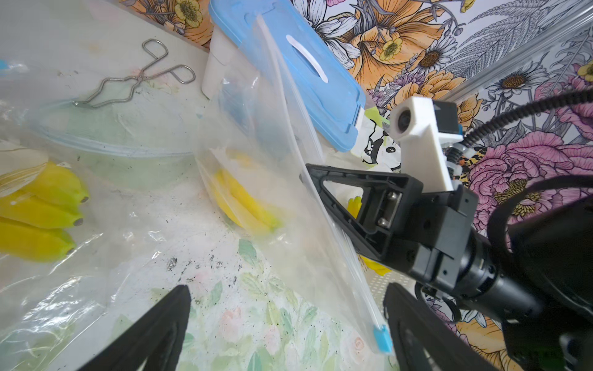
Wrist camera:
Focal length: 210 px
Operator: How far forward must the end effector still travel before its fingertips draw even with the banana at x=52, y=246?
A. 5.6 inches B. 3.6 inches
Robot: B
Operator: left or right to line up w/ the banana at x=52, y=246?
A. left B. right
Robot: A
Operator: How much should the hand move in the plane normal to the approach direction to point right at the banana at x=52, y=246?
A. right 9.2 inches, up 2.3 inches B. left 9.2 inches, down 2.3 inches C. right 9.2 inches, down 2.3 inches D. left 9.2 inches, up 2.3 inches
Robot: B
